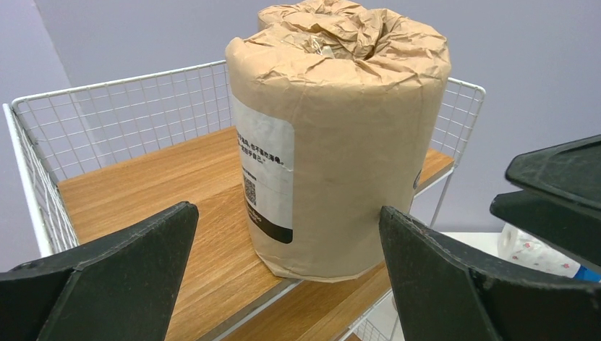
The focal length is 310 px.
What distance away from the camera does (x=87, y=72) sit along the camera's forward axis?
0.545 meters

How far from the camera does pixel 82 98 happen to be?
0.781 feet

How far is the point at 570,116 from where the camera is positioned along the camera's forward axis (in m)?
0.613

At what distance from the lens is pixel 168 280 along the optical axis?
0.389 ft

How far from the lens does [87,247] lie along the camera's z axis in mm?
89

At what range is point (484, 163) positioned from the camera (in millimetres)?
681

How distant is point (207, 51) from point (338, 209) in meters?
0.481

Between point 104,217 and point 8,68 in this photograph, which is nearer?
point 104,217

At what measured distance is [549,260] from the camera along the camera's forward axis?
63.1 centimetres

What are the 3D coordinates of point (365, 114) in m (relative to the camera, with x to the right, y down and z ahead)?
(0.024, -0.021, 0.116)

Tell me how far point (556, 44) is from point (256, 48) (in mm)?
623

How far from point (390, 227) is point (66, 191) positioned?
0.814 feet

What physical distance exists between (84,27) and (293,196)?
55.5 centimetres

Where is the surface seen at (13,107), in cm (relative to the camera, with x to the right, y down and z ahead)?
(-20.1, -4.4, 21.4)

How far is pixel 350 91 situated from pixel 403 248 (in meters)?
0.060

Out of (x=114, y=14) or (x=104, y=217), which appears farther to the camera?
(x=114, y=14)

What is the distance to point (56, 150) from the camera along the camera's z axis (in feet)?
0.786

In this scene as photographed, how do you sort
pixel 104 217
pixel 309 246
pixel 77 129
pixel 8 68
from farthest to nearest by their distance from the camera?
pixel 8 68 → pixel 77 129 → pixel 104 217 → pixel 309 246

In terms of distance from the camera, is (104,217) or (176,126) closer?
(104,217)

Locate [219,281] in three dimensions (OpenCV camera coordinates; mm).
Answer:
(-47, 64, 178)

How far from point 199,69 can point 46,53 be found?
1.271 feet

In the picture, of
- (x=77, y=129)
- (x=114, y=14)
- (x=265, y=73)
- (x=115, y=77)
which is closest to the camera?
(x=265, y=73)

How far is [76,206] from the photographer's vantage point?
0.228 m
